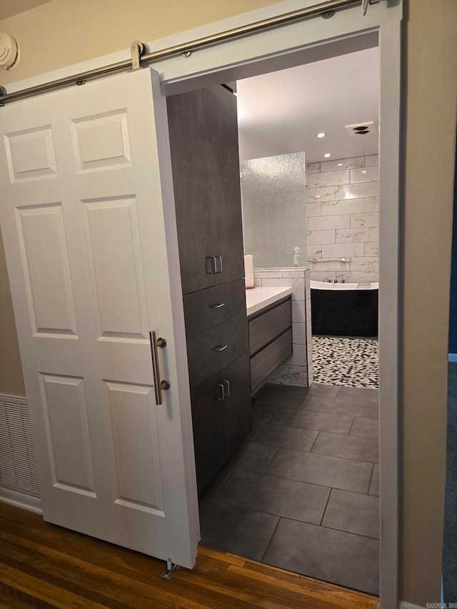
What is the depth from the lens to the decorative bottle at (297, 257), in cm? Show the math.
Opposite edges: (297, 246), (296, 267)
Real size across the view: about 20.2 cm
Size in pixels = sqrt((297 - 296)^2 + (267 - 246)^2) = 21 px
Focal length: about 400 px
Distance from the camera = focal length * real size / size in pixels = 400 * 20.2 / 21 = 384.8 cm
